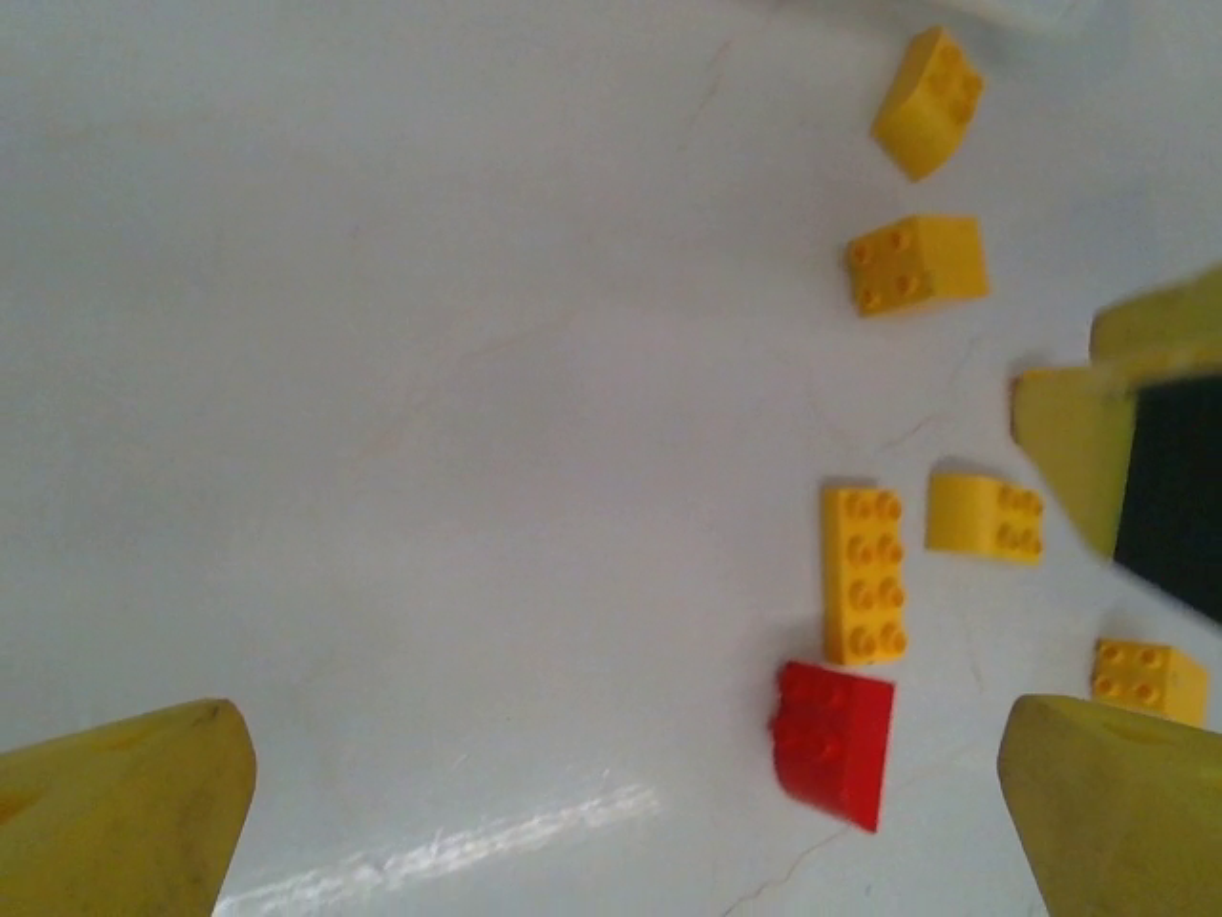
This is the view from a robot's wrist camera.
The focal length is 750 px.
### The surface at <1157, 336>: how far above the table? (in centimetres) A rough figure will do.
11

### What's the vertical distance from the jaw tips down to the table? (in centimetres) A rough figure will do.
12

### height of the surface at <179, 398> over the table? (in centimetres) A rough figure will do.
0

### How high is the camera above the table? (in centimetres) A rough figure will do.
20

